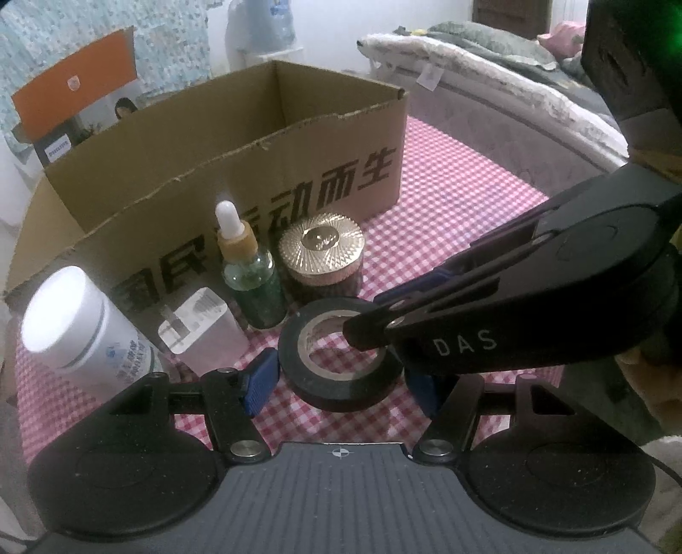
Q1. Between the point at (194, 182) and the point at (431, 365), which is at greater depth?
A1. the point at (194, 182)

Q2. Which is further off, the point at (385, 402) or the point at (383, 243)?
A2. the point at (383, 243)

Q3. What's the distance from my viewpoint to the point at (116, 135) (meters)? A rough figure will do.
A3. 0.25 m

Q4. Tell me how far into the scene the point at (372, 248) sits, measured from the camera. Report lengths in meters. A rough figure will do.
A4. 0.26 m

